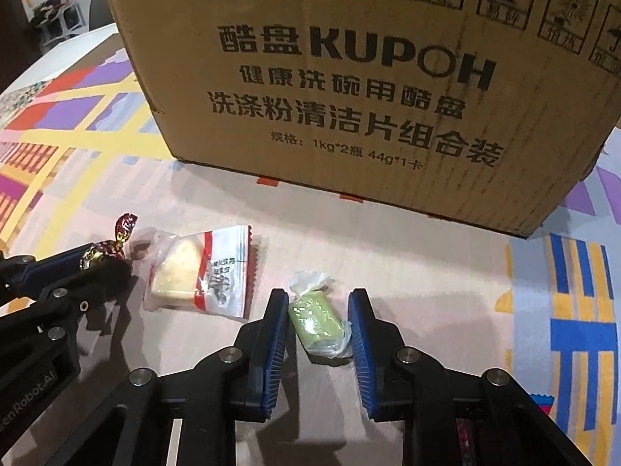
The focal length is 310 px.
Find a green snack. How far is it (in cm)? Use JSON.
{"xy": [314, 318], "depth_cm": 11.4}
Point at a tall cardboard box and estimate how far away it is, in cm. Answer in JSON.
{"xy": [437, 48], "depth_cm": 8.2}
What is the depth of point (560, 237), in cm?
14.4
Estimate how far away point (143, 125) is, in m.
0.222
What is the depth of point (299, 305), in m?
0.117
